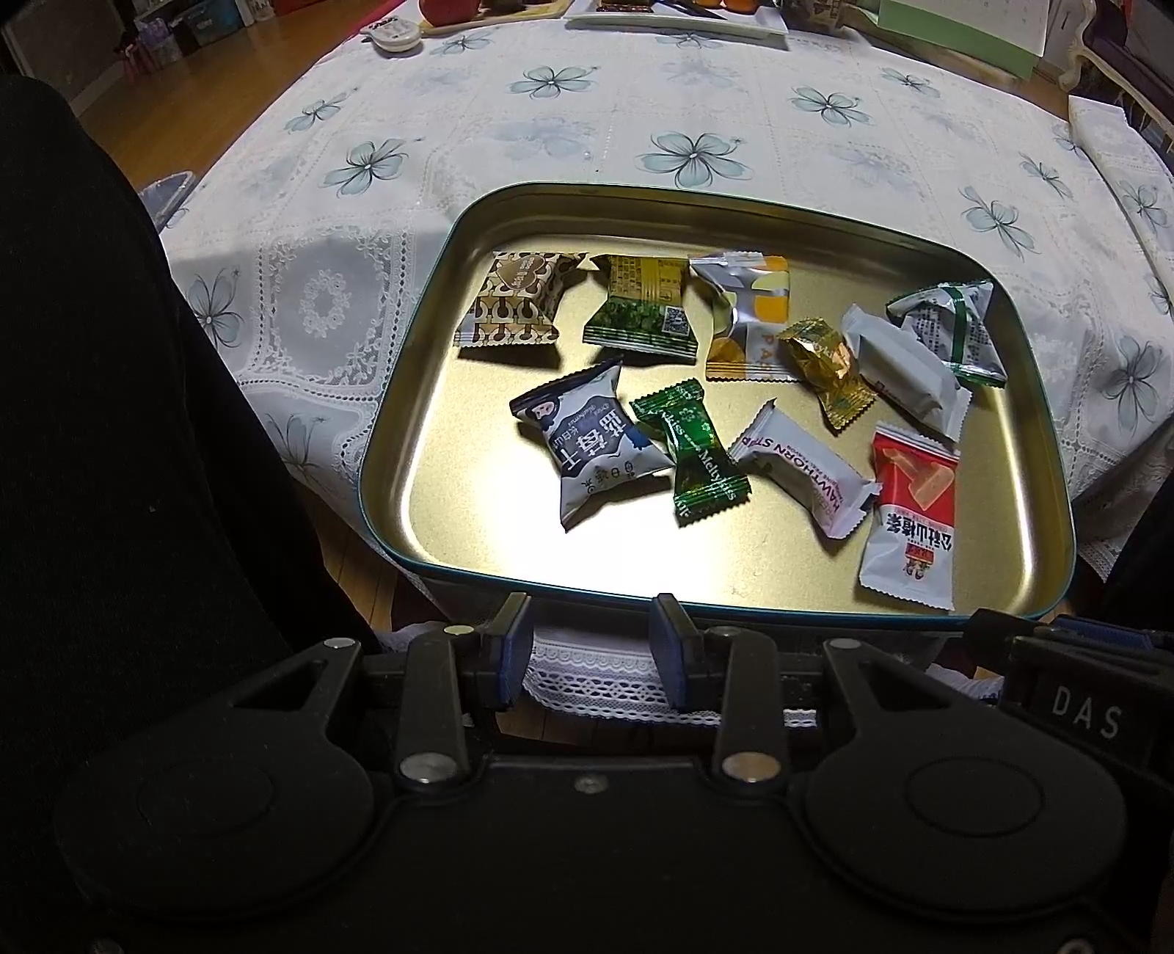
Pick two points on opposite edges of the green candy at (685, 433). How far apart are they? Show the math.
True size ≈ 5.9 cm
Edge pixels: (667, 387), (717, 513)
Size in pixels = √((717 − 667)² + (513 − 387)²) = 136 px
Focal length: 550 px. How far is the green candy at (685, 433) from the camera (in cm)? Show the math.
Depth = focal length × true size ÷ size in pixels = 550 × 5.9 ÷ 136 = 23.9 cm
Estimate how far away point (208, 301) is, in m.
0.347
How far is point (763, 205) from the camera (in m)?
0.255
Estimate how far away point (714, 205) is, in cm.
26.2
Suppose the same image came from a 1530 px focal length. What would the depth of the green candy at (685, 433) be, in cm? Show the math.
Depth = focal length × true size ÷ size in pixels = 1530 × 5.9 ÷ 136 = 66.4 cm
